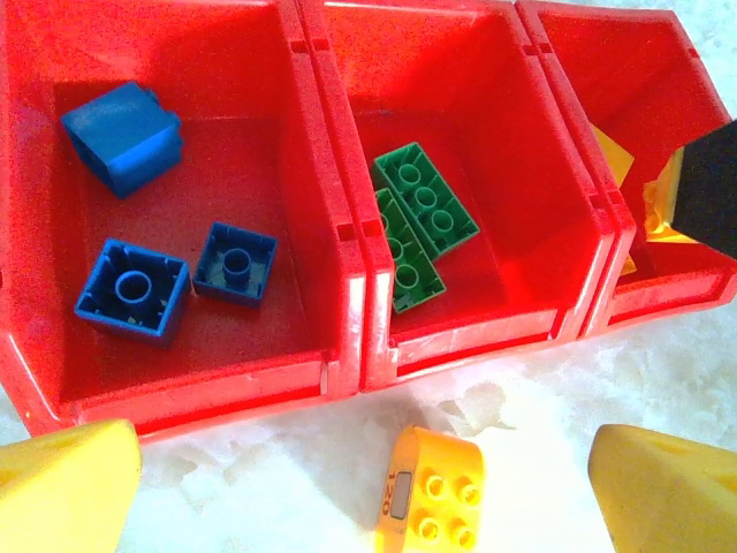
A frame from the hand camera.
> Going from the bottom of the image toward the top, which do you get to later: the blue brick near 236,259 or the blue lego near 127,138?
the blue lego
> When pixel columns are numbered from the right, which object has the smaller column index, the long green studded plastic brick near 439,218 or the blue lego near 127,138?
the long green studded plastic brick
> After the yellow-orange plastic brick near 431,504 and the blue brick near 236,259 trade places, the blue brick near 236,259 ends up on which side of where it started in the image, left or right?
right
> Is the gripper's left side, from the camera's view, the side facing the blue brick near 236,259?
yes
